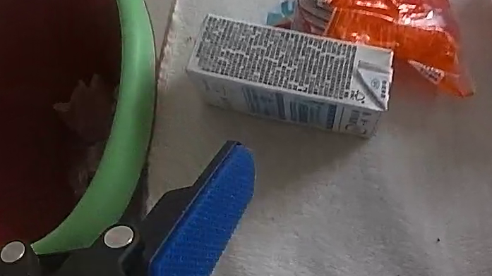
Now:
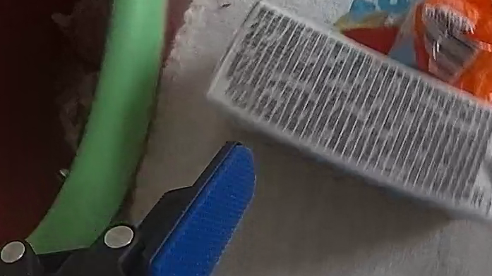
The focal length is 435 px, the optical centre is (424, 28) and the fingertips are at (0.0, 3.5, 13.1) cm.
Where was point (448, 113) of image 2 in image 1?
[325, 50]
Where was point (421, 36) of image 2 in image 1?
[302, 14]
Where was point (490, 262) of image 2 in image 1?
[402, 168]
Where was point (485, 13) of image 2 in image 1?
out of view
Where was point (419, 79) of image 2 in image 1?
[305, 35]
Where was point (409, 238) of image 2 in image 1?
[337, 160]
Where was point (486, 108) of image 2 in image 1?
[349, 44]
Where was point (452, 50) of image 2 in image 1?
[320, 15]
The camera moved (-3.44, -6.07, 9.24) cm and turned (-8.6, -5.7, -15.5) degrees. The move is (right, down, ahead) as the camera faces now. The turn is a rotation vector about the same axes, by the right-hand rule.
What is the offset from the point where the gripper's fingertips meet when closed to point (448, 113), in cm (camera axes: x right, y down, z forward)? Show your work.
Match in image 1: (325, 50)
Lens distortion: small
With the camera's turn undone = (325, 50) rotated by (8.6, 5.7, 15.5) degrees = (375, -36)
Shift in y = -36 - 113 = -149 px
Pixels from centre = -36 - 28 = -64 px
Depth = (focal length * move down - pixels from centre * move ahead) / shift = (435 * (-6.07) - (-64) * 9.24) / (-149) = (-2640.45 - (-591.36)) / (-149) = -2049.09 / (-149) = 13.8 cm
Right of the camera = (x - centre x) * depth / focal length = (448 - 424) * 13.8 / 435 = 0.8 cm
Down from the camera = (y - centre y) * depth / focal length = (113 - 28) * 13.8 / 435 = 2.7 cm
From the fingertips = (right, down, depth) - fingertips = (0.8, 2.7, 13.8) - (0.0, 3.5, 13.1) = (0.8, -0.8, 0.7) cm
Is that point where the fingertips would close? maybe
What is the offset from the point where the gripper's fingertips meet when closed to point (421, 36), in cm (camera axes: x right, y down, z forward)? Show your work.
Match in image 1: (302, 14)
Lens distortion: small
With the camera's turn undone = (302, 14) rotated by (8.6, 5.7, 15.5) degrees = (362, -77)
Shift in y = -77 - 36 = -113 px
Pixels from centre = -77 - 28 = -105 px
Depth = (focal length * move down - pixels from centre * move ahead) / shift = (435 * (-6.07) - (-105) * 9.24) / (-113) = (-2640.45 - (-970.2)) / (-113) = -1670.25 / (-113) = 14.8 cm
Right of the camera = (x - centre x) * depth / focal length = (421 - 424) * 14.8 / 435 = -0.1 cm
Down from the camera = (y - centre y) * depth / focal length = (36 - 28) * 14.8 / 435 = 0.3 cm
From the fingertips = (right, down, depth) - fingertips = (-0.1, 0.3, 14.8) - (0.0, 3.5, 13.1) = (-0.1, -3.2, 1.7) cm
Is that point where the fingertips would close? no
